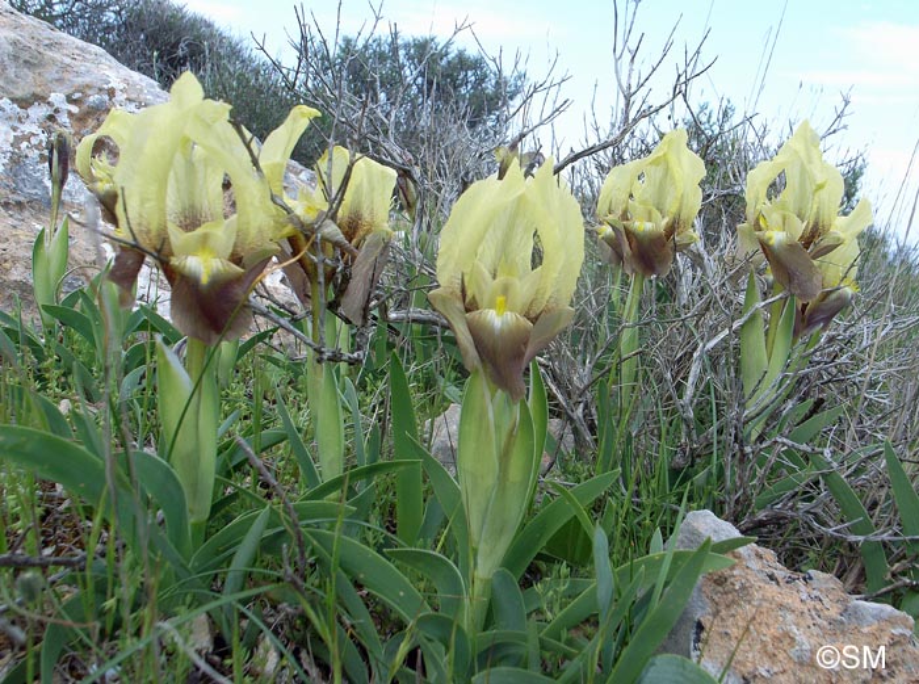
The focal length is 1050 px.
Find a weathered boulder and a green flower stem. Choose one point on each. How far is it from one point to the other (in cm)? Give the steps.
Weathered boulder: pixel (787, 621), depth ≈ 32.9 cm
Green flower stem: pixel (494, 479), depth ≈ 31.7 cm
Gap across the image ≈ 10.3 cm
Depth gap = 32.9 - 31.7 = 1.2 cm
Straight-line distance = sqrt(gap across the image^2 + depth gap^2) = sqrt(10.3^2 + 1.2^2) = 10.4 cm
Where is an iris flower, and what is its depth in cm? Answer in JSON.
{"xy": [192, 202], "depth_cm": 31.0}
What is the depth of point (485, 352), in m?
0.303
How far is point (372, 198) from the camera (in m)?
0.387
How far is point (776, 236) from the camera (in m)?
0.461
